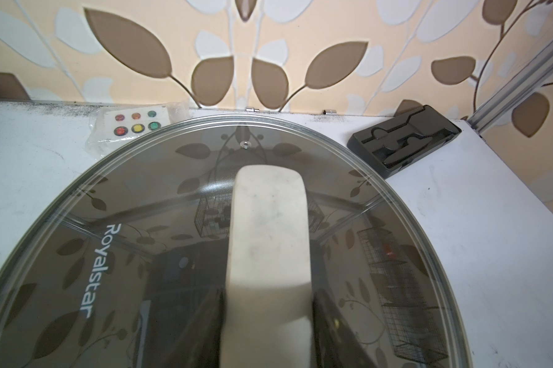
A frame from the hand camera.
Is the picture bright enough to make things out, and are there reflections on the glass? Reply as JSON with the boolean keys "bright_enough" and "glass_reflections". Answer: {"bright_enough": true, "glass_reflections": true}
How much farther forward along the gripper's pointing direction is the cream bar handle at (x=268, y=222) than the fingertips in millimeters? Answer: Estimated 19 mm.
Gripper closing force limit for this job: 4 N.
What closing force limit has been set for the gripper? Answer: The gripper's closing force limit is 4 N.
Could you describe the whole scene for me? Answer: A large round glass lid marked Royalstar, with a pale handle across it, fills most of the view above a white surface. Behind it are a small white item with coloured buttons or dots and a dark plastic tray-like object. The wall at the back has a cream covering with brown and white leaf shapes.
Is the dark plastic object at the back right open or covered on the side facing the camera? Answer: Open, with its recesses showing
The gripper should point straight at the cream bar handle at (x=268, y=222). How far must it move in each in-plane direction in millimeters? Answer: Shift it 0 mm left and 26 mm up.
